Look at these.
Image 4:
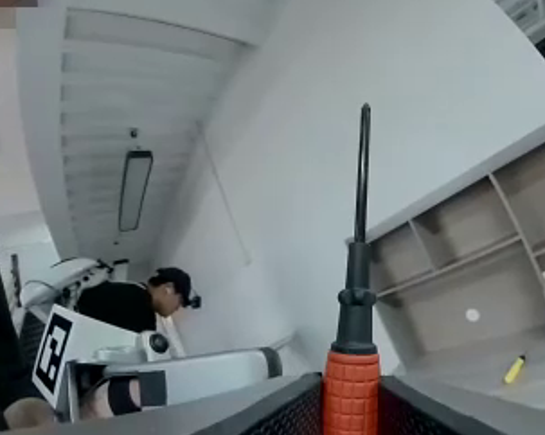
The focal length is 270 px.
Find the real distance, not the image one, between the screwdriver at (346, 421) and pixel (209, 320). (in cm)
~287 centimetres

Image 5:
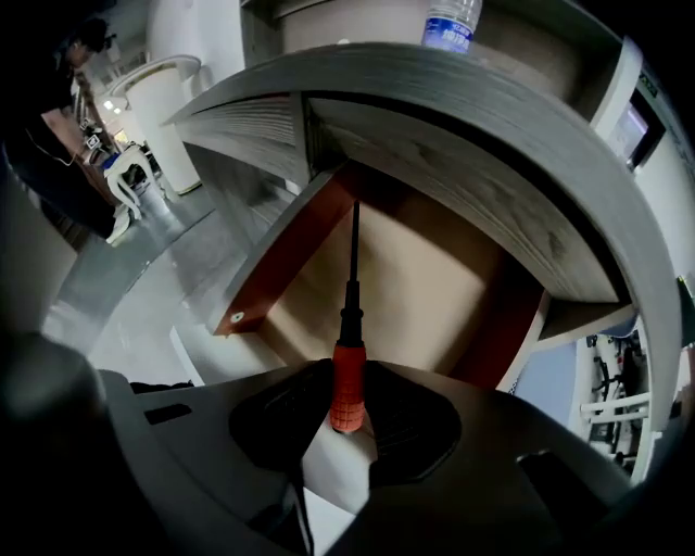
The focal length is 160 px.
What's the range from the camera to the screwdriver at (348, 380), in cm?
~9 centimetres

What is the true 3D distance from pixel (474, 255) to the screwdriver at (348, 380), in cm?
~15 centimetres

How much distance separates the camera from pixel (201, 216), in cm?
~58 centimetres

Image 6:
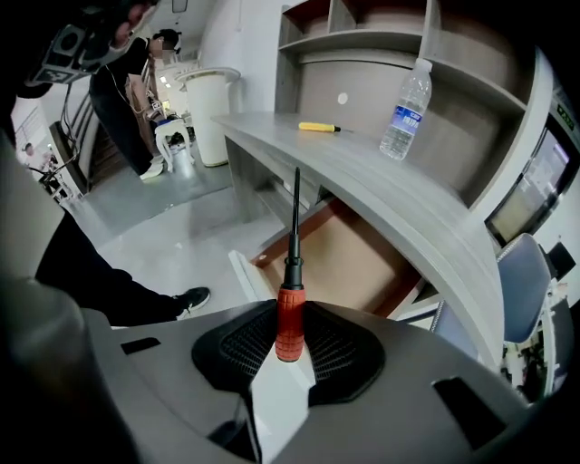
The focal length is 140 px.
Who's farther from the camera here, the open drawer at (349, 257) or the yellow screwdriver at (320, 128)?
the yellow screwdriver

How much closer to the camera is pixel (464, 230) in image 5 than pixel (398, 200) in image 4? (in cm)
86 centimetres

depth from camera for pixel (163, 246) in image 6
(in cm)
~79 centimetres

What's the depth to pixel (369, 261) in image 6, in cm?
~20 centimetres

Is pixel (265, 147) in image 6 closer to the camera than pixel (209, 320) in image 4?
yes

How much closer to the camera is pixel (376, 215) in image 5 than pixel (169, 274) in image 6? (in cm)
55 centimetres

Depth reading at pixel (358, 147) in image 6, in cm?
~23 centimetres

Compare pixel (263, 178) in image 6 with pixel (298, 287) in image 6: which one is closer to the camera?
pixel (298, 287) in image 6

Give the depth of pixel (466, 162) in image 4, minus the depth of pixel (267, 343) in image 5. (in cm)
61 centimetres

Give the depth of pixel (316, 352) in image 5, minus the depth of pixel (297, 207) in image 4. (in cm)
-133 centimetres

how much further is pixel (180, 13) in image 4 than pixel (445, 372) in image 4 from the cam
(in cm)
~74 centimetres

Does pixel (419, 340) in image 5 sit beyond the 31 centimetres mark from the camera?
no

